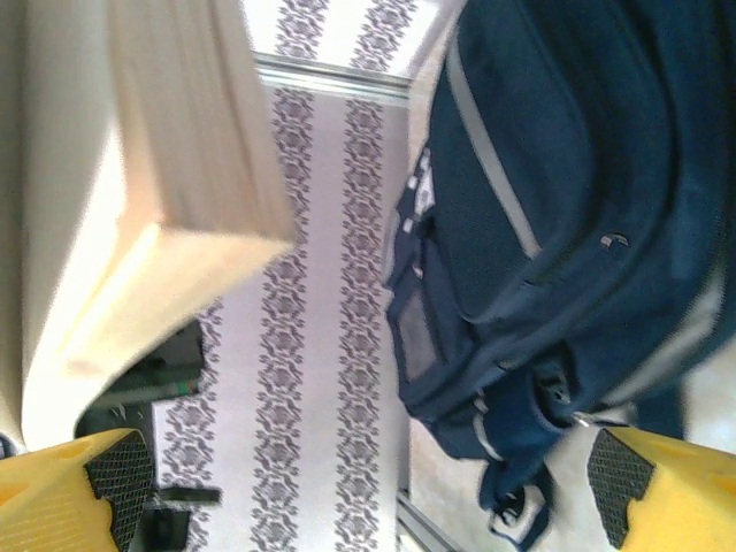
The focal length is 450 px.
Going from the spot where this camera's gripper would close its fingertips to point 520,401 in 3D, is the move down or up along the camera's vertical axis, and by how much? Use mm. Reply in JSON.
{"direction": "down", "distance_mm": 54}

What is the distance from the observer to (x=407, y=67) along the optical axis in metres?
0.82

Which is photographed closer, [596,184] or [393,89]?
[596,184]

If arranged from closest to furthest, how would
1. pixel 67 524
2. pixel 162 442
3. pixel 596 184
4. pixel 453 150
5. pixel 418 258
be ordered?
pixel 67 524
pixel 596 184
pixel 453 150
pixel 418 258
pixel 162 442

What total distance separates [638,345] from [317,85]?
2.443 ft

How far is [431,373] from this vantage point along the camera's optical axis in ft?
1.34

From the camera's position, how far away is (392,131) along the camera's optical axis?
0.87 metres

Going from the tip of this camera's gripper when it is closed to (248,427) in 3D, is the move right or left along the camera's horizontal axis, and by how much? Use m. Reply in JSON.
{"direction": "left", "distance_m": 0.190}

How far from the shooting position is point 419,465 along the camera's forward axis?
2.217ft

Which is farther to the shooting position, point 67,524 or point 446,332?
point 446,332

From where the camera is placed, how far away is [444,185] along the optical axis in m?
0.37

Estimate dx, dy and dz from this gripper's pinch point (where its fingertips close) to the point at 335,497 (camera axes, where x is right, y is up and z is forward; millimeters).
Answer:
(-54, -317, 640)

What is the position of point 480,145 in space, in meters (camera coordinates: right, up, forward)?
(0.069, 0.083, 0.278)

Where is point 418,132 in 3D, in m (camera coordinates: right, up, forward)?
(0.084, 0.250, 0.764)

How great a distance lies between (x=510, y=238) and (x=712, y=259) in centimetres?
9.9

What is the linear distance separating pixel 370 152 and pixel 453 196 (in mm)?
538

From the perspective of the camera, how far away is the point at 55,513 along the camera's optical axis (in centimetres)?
6.8

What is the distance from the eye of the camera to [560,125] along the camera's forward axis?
0.772ft

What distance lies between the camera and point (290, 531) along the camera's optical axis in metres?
0.71

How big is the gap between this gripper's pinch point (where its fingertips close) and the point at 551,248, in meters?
0.18

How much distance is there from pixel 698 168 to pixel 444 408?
0.28 metres

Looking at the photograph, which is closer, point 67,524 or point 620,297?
point 67,524

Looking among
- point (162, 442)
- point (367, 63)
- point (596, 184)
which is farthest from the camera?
point (367, 63)

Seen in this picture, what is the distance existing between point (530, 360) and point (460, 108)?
17.9cm

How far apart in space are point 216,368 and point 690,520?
2.371 feet

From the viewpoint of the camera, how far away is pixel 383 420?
2.539 feet

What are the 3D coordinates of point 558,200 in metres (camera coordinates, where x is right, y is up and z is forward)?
(0.100, 0.042, 0.236)
